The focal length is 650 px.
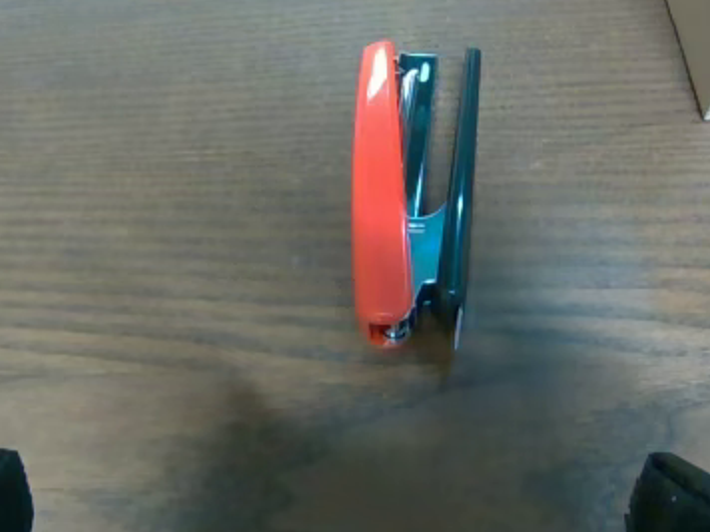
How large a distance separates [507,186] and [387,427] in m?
0.08

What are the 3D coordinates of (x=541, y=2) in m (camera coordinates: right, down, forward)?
(0.068, -0.097, 0.240)

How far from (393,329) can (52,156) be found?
146 mm

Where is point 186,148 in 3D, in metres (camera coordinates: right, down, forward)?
(-0.060, -0.042, 0.226)

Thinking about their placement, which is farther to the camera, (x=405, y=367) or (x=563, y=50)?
(x=563, y=50)

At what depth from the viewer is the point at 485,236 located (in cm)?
19.8

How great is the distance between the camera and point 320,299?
0.19 m

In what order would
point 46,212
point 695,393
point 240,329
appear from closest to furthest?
point 695,393 → point 240,329 → point 46,212

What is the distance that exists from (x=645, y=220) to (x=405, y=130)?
0.08 m

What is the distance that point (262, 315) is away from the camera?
194 millimetres

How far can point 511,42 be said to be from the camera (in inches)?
9.14

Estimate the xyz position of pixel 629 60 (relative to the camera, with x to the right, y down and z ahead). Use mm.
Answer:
(93, -70, 223)

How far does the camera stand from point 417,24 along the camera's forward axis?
241 mm

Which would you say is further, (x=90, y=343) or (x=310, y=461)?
(x=90, y=343)

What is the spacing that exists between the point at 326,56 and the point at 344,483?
0.496 ft

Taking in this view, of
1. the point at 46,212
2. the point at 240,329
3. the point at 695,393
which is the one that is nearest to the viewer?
the point at 695,393

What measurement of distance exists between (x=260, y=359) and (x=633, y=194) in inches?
4.82

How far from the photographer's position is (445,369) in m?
0.18

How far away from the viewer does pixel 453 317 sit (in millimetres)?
183

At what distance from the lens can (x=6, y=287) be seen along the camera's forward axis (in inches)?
8.17

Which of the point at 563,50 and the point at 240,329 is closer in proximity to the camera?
the point at 240,329

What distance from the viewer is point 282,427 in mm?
178

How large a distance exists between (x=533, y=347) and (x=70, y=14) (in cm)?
22.8
